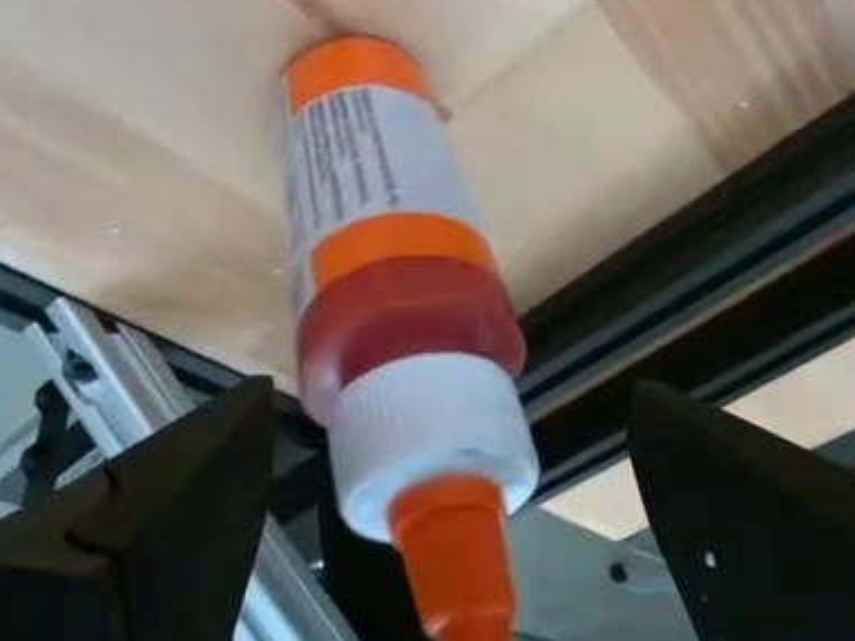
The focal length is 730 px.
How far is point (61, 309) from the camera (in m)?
0.193
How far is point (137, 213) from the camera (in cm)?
18.0
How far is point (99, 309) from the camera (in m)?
0.202
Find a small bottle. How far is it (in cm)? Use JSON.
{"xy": [409, 329], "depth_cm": 10.2}
